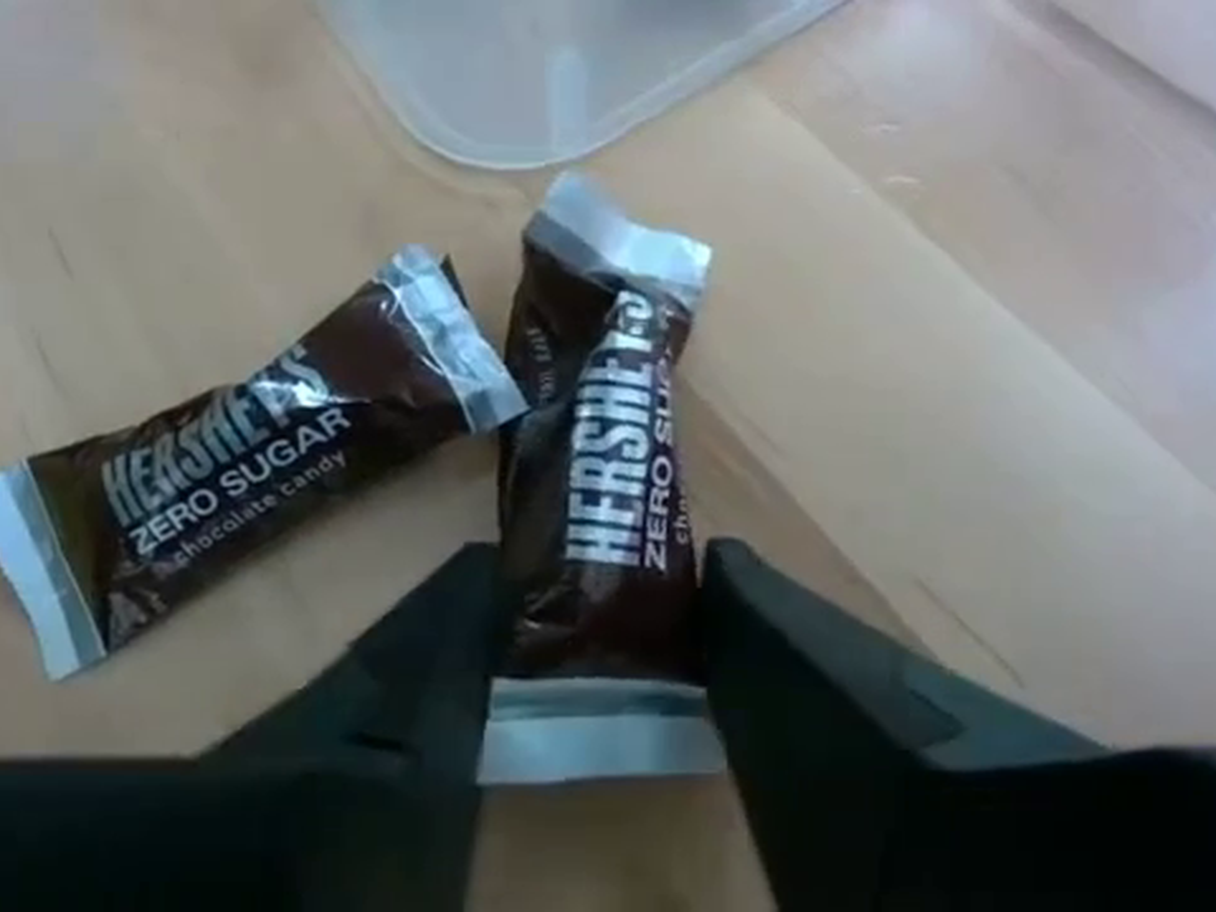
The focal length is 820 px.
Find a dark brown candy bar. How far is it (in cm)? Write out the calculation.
Position in the image: (125, 518)
Edge pixels: (14, 583), (476, 331)
Size in the image = sqrt((476 - 14)^2 + (583 - 331)^2) = 526 px
Real size: about 7.5 cm
Depth = focal length * real size / size in the image = 820 * 7.5 / 526 = 11.7 cm
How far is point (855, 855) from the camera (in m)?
0.068
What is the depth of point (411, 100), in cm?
14.2
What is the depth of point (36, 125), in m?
0.148
